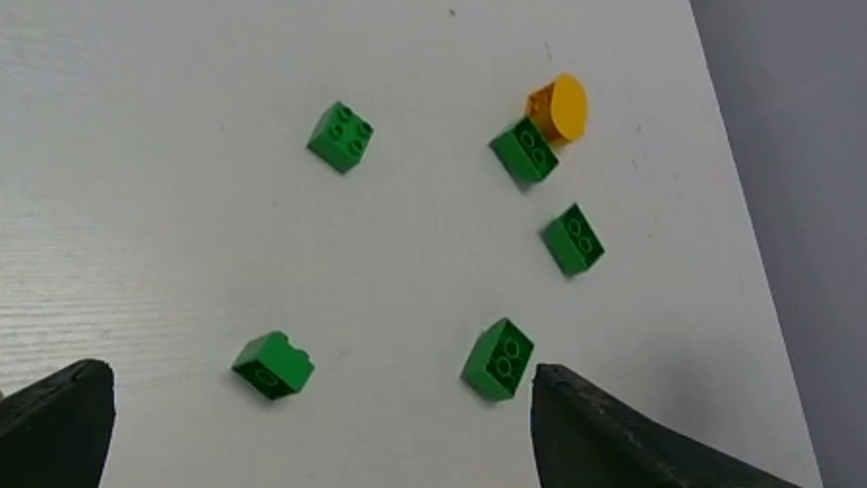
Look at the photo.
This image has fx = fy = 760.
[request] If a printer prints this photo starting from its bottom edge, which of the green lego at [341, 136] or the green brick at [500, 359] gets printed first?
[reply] The green brick
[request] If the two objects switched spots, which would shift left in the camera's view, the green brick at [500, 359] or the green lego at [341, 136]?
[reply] The green brick
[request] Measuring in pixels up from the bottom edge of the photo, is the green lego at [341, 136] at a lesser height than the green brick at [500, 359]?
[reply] No
